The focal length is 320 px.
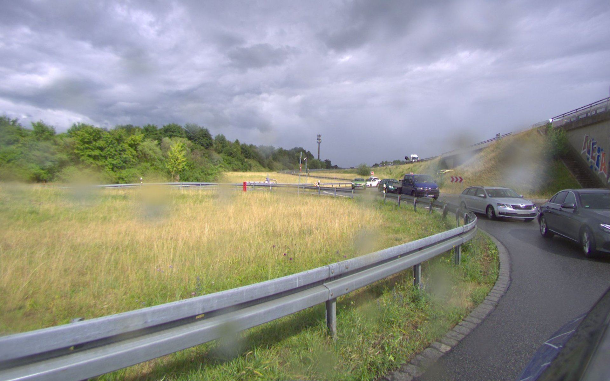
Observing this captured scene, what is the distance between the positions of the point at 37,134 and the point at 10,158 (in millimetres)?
4670

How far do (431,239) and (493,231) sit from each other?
9.85ft

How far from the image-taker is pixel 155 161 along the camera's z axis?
54.3 m

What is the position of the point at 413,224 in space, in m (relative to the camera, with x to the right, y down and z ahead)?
(4.34, 1.39, 12.18)

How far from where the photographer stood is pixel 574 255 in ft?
22.4

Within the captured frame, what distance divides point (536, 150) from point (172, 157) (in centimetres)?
4970

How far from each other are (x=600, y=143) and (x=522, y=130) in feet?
53.4

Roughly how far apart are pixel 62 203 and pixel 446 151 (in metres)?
78.1

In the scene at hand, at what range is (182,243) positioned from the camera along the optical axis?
30.7ft

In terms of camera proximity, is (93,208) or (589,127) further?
(589,127)

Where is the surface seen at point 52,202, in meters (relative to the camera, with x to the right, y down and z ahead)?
(-17.26, 1.04, 21.90)

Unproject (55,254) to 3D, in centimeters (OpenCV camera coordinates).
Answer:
(-571, 153, 735)

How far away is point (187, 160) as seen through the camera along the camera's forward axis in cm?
5409

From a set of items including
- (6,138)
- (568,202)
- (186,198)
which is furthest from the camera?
(6,138)

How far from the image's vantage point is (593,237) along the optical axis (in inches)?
266

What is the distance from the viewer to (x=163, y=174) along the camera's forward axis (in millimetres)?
49647

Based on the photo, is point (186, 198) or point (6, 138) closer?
point (186, 198)

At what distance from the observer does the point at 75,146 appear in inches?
1776

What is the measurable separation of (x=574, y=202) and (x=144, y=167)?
51.5m

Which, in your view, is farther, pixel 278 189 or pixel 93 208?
pixel 278 189

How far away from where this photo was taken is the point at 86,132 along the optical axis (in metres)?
47.5

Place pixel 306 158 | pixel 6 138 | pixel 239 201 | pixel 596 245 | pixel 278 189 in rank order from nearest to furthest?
pixel 596 245 < pixel 239 201 < pixel 278 189 < pixel 306 158 < pixel 6 138

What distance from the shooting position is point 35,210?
16303mm
